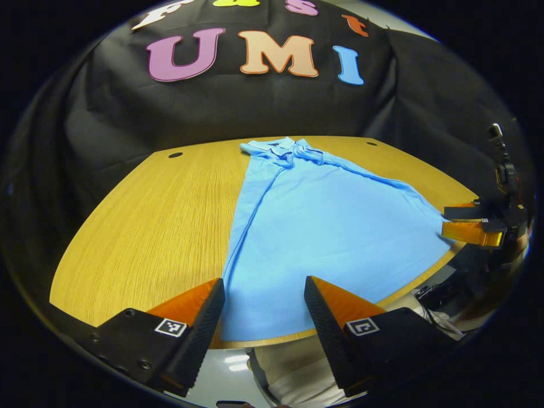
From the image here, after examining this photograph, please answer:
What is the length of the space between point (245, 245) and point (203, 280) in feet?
0.241

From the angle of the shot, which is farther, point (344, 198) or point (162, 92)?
point (162, 92)

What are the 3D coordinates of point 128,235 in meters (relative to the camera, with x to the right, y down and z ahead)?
(-0.235, 0.057, 0.225)

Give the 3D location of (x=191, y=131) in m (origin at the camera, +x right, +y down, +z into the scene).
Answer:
(-0.321, -0.336, 0.631)

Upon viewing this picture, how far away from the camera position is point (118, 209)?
0.933 ft

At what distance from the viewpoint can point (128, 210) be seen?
28.3cm

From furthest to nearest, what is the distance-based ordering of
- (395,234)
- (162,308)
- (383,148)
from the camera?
(383,148) → (395,234) → (162,308)

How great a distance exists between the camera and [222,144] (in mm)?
640

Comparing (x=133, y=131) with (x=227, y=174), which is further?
(x=133, y=131)

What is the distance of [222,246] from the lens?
0.727 feet

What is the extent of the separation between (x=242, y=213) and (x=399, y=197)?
315 mm

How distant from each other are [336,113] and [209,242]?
823mm

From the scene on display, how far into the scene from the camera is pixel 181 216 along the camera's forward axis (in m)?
0.275

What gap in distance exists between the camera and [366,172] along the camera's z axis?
39.0 cm

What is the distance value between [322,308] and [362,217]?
0.675 feet

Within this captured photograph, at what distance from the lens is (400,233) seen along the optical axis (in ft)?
0.741

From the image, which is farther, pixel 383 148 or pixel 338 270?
pixel 383 148

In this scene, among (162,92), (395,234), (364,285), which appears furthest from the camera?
(162,92)

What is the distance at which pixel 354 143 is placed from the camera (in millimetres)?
691

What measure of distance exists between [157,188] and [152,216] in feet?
0.401

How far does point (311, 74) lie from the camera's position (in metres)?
0.566

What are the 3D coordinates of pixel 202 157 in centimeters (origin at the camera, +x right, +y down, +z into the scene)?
(-22.0, -17.0, 52.7)

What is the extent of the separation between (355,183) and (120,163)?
0.907 metres
